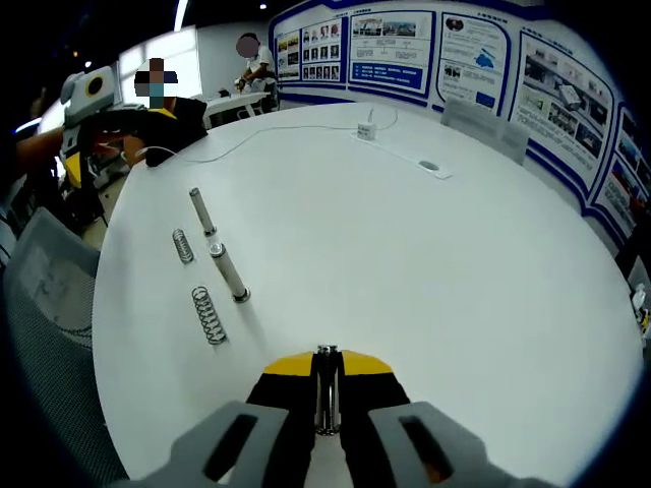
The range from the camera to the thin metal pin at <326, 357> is 4.4 inches.
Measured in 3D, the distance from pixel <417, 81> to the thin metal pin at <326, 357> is 97.1 inches.
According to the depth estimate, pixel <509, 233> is 9.4 inches from the camera.
